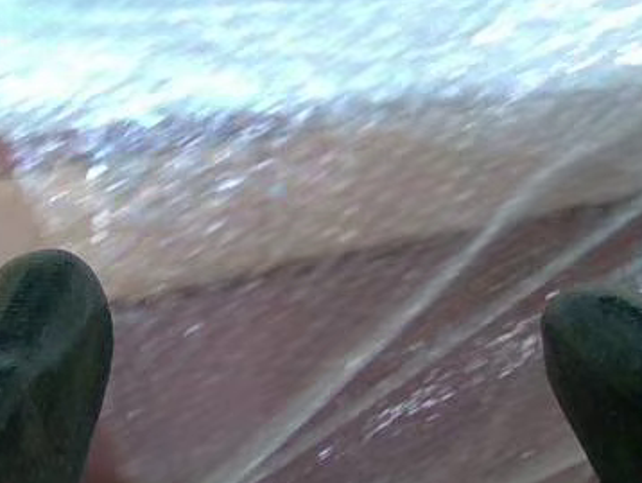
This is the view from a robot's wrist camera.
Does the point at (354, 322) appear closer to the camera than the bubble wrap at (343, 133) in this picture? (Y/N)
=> N
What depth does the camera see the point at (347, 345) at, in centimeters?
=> Its depth is about 36.3 centimeters.
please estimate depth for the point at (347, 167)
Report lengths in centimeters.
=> 31.6 centimeters from the camera.
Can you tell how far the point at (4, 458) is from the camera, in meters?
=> I'd say 0.063 meters.
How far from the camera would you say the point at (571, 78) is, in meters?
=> That's 0.351 meters.
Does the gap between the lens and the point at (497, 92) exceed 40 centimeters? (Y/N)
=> N
